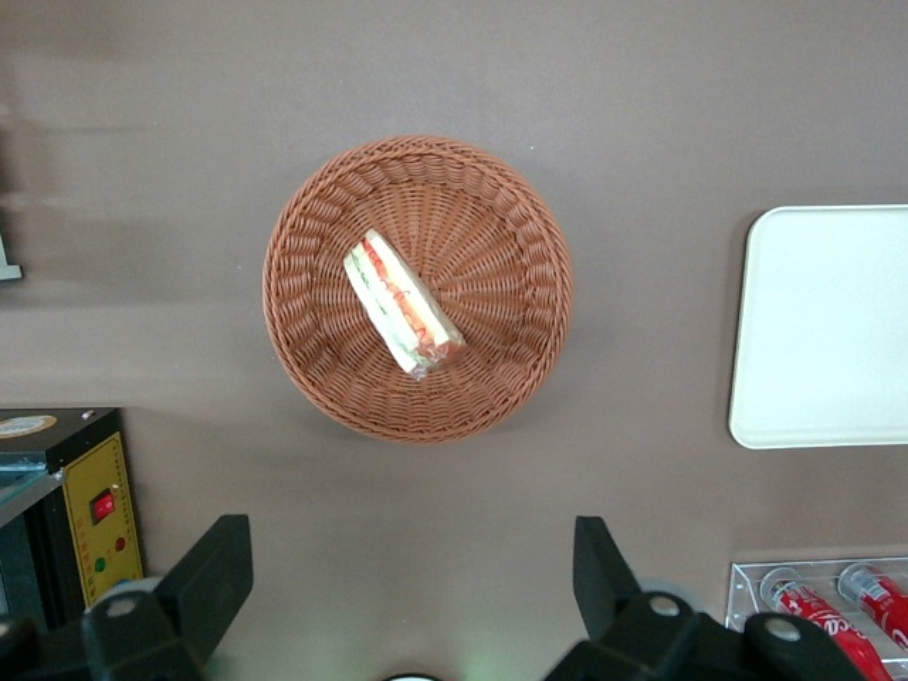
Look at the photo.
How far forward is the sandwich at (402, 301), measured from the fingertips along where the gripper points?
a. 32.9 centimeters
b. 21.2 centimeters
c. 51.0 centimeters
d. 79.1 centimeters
a.
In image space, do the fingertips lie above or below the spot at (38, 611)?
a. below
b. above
b.
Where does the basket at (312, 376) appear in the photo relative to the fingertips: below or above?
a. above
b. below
a.
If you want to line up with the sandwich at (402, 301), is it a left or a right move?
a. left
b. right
a.
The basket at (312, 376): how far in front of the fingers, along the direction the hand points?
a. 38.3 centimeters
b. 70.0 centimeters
a.
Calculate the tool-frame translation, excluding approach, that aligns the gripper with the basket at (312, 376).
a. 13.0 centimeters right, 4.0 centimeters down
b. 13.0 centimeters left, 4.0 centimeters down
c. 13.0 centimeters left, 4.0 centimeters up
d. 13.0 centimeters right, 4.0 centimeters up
b.
